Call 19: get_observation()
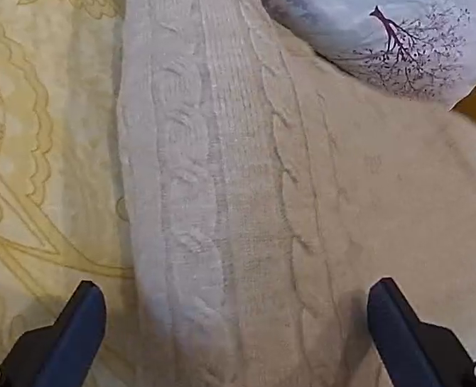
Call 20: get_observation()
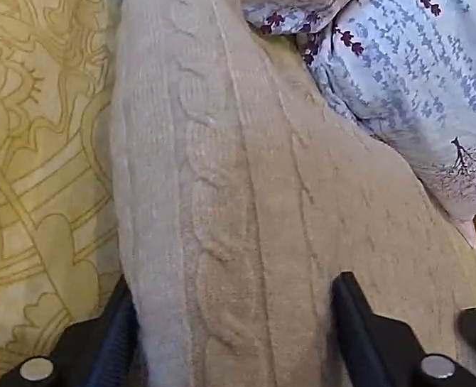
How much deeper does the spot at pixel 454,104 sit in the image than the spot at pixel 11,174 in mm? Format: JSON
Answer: {"value_mm": 213}
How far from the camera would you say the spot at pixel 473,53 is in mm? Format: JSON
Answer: {"value_mm": 297}
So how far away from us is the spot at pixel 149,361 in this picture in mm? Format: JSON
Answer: {"value_mm": 99}
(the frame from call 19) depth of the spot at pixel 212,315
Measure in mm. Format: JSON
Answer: {"value_mm": 105}
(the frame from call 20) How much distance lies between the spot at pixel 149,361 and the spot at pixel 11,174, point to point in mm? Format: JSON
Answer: {"value_mm": 65}
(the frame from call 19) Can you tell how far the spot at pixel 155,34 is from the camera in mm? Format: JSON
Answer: {"value_mm": 139}
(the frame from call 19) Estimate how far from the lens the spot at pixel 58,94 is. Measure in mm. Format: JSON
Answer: {"value_mm": 140}
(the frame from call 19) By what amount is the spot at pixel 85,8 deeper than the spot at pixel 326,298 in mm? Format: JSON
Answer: {"value_mm": 43}
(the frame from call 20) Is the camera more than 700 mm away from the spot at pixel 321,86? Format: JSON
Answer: {"value": false}
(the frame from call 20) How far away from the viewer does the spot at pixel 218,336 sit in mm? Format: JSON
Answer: {"value_mm": 97}
